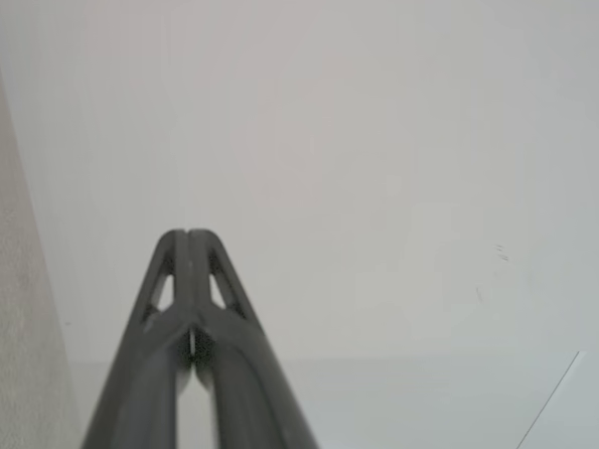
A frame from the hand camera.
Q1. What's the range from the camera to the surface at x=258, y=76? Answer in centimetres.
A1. ~53.7 centimetres

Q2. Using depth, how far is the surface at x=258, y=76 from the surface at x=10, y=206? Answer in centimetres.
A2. ~31.5 centimetres

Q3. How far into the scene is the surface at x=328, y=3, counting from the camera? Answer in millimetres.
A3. ~501 millimetres

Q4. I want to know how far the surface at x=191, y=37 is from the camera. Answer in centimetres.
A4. ~50.1 centimetres

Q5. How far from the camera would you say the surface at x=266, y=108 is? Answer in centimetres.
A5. ~56.2 centimetres

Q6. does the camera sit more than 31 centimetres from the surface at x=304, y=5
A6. yes

